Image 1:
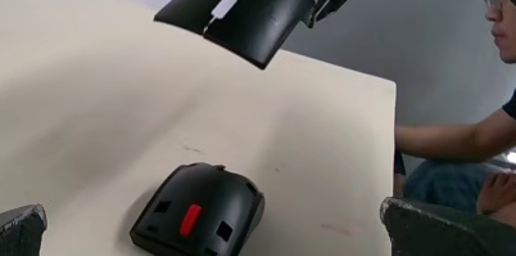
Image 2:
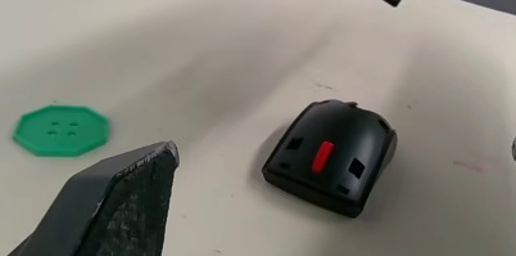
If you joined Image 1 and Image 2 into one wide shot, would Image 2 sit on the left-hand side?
Yes.
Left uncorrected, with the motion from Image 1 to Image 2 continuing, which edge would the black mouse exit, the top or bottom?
Top.
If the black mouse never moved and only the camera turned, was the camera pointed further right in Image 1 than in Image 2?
Yes.
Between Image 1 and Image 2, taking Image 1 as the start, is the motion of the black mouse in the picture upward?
Yes.
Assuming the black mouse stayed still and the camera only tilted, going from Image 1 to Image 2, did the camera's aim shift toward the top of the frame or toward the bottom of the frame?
Toward the bottom of the frame.
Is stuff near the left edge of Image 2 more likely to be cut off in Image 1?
Yes.
